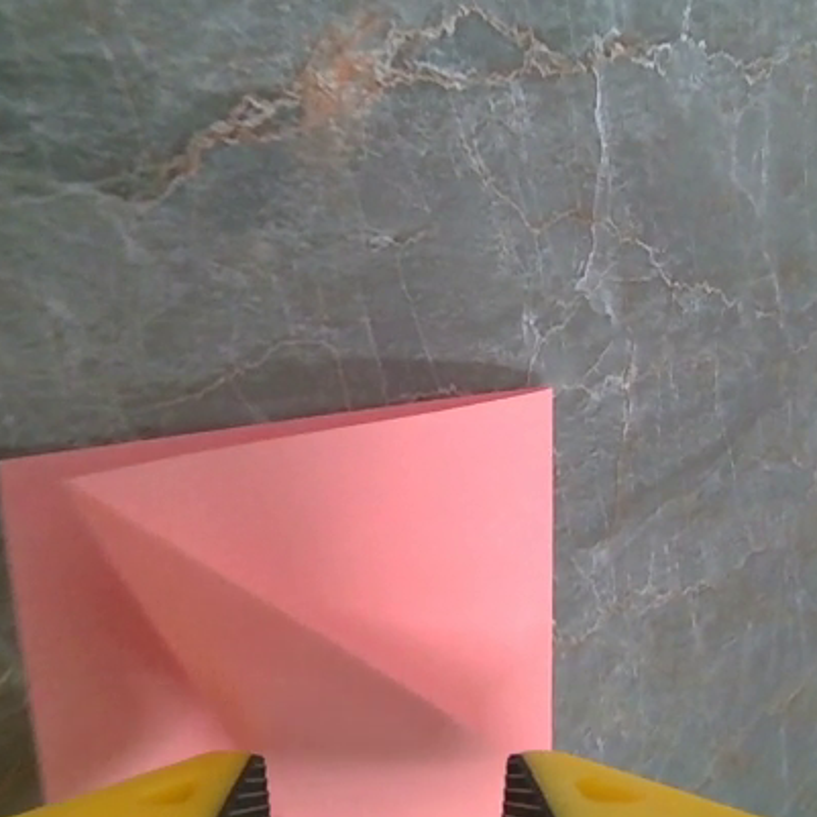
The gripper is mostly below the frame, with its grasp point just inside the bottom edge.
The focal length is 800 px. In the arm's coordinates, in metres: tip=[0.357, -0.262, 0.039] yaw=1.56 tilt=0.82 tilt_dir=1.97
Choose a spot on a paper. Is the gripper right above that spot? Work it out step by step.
Paper: at (314, 591)
Where the gripper would land: (260, 721)
Error right in the picture ~ 0.010 m
Error up in the picture ~ 0.016 m
Picture right, in the arm's axes = (cos(yaw), sin(yaw)) = (cos(1.56), sin(1.56)) = (0.011, 1.000)
Picture up, in the arm's axes = (-sin(yaw), cos(yaw)) = (-1.000, 0.011)
Move = error right * picture right + error up * picture up = 0.010 * (0.011, 1.000) + 0.016 * (-1.000, 0.011) = (-0.016, 0.010) m
Goal = tip + move = (0.357, -0.262) + (-0.016, 0.010) = (0.341, -0.252) m
Distance to move = sqrt((-0.016)**2 + 0.010**2) = 0.019 m
Lined up (within 0.02 m)? 0.019 < 0.02, so yes
